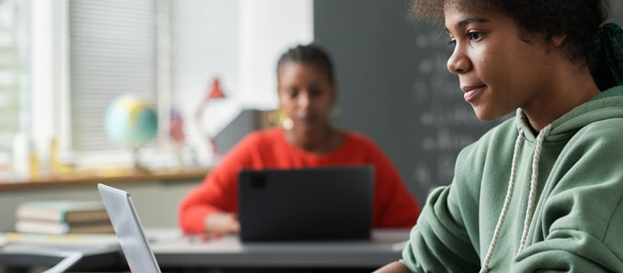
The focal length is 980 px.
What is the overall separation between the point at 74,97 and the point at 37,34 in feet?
1.12

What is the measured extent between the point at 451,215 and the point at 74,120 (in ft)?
10.7

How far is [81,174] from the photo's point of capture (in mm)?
4041

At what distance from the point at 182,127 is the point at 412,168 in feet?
4.52

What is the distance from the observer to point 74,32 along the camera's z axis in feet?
14.8

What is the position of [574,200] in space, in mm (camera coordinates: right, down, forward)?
(300, 73, 1109)

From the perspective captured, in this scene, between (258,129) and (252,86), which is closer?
(258,129)

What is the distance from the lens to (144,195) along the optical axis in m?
4.31

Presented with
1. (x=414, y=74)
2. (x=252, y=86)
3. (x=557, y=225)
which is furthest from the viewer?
(x=252, y=86)

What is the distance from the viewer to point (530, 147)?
1333mm

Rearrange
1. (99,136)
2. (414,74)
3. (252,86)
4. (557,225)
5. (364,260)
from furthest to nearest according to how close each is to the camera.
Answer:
(252,86) → (99,136) → (414,74) → (364,260) → (557,225)

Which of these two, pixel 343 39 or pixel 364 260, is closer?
pixel 364 260

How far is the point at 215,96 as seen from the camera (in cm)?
466

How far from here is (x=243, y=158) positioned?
3.18 m

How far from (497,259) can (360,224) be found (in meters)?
1.23

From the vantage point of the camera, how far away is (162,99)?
16.9ft

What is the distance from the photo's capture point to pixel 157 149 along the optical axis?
16.5 ft

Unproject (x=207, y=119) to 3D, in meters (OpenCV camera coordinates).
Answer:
(-0.56, -0.09, 5.38)

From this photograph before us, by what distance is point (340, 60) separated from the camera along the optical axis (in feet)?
12.9

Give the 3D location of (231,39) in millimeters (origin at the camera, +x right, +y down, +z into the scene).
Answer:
(-453, -550, 5605)

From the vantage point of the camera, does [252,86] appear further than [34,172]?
Yes

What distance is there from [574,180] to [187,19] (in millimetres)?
4300

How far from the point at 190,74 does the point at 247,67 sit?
44 cm
